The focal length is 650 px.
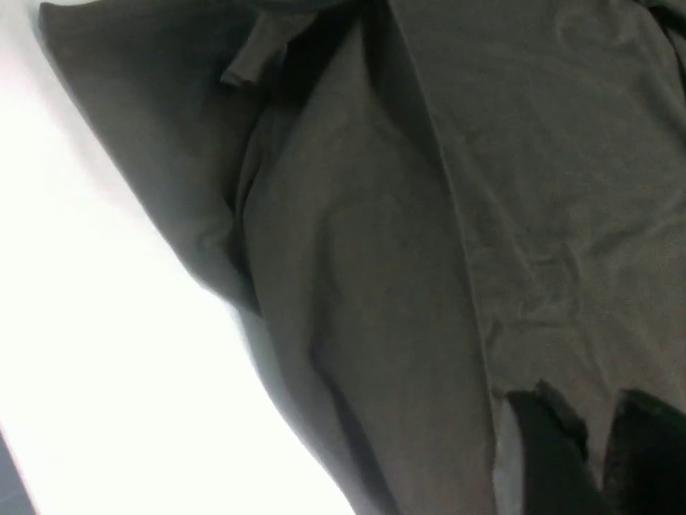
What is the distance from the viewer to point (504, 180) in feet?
1.614

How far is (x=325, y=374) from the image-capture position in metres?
0.394

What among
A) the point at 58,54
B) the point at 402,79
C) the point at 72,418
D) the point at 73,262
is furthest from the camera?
the point at 402,79

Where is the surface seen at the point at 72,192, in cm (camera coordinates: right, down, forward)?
(-17.5, -4.2, 42.0)

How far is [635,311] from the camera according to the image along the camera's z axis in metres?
0.466

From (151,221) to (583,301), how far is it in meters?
0.302

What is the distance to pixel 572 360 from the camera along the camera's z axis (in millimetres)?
438

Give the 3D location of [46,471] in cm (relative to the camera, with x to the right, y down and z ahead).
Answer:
(-16.0, 11.6, 34.9)

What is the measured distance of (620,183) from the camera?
513 millimetres

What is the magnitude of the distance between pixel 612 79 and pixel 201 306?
398 millimetres

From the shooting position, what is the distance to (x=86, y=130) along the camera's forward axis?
442mm

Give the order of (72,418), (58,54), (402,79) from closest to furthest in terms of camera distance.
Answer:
(72,418), (58,54), (402,79)

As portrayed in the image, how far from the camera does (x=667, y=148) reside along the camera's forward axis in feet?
1.764

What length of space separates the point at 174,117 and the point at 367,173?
0.141 metres

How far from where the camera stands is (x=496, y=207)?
47.9 cm

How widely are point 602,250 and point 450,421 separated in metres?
0.185

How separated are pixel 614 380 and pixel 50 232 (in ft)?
1.247

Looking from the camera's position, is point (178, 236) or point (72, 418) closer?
point (72, 418)

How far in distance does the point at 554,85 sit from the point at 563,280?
17.8cm

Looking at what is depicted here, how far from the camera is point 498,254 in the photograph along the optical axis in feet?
1.511

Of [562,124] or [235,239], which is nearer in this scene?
[235,239]

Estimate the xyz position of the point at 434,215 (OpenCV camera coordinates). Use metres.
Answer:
(0.065, -0.030, 0.462)

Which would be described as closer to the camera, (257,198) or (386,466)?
(386,466)
